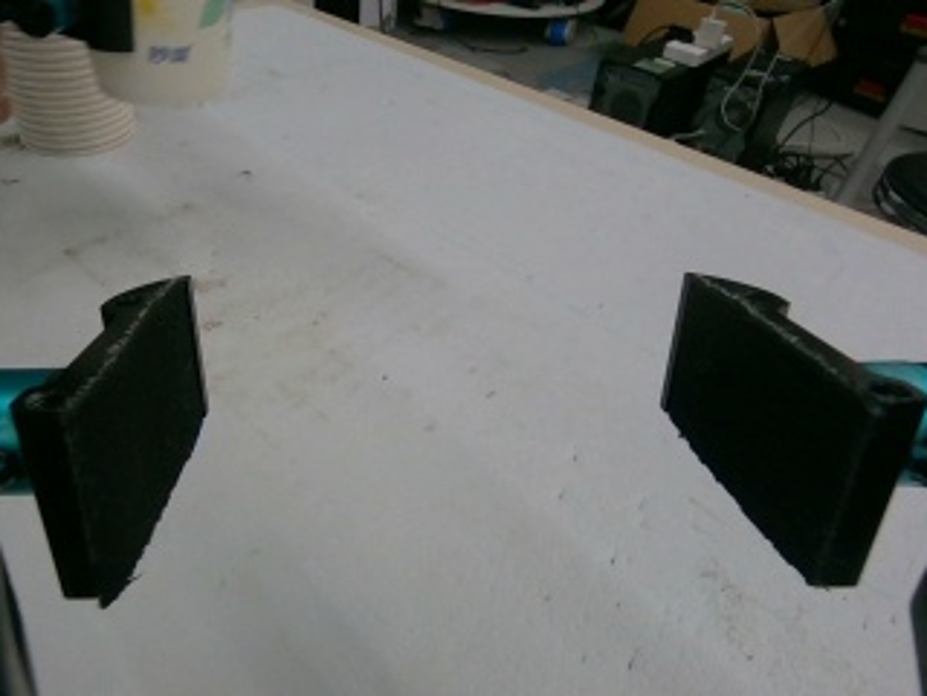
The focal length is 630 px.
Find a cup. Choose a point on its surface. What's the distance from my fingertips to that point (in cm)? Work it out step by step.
Where the fingertips would meet: pixel (434, 384), depth ≈ 11.2 cm
Cup: pixel (175, 71), depth ≈ 24.5 cm
Forward = object depth - fingertip depth = 24.5 - 11.2 = 13.3 cm
Right of the fingertips ≈ -9.1 cm
Down from the fingertips ≈ -11.4 cm
Total distance = √(forward² + right² + down²) = √(13.3² + (-9.1)² + (-11.4)²) = 19.7 cm
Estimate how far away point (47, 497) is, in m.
0.071
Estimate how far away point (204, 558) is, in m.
0.201
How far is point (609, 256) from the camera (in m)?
0.344
